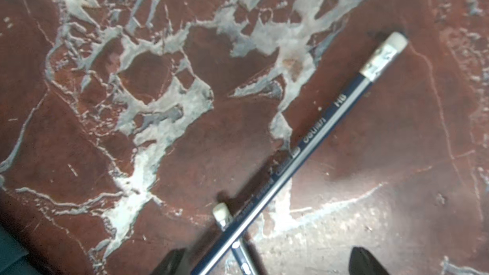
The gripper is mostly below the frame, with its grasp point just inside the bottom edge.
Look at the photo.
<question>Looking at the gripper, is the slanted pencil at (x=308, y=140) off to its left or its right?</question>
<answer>right</answer>
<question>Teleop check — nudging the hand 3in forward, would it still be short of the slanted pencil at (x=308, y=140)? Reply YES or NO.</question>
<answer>NO</answer>
